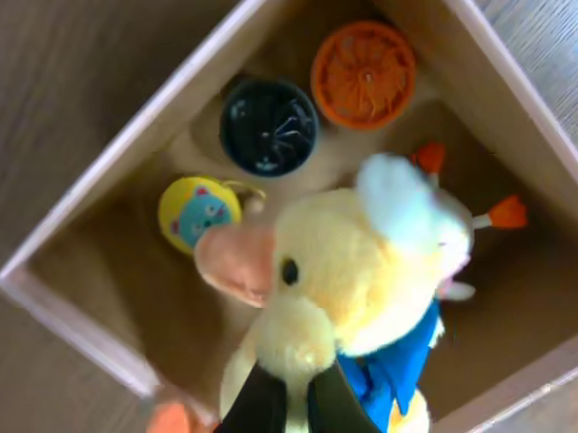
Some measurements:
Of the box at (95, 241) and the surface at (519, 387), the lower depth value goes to the surface at (519, 387).
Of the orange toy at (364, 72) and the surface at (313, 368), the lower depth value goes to the surface at (313, 368).
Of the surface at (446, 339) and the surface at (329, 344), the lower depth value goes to the surface at (329, 344).
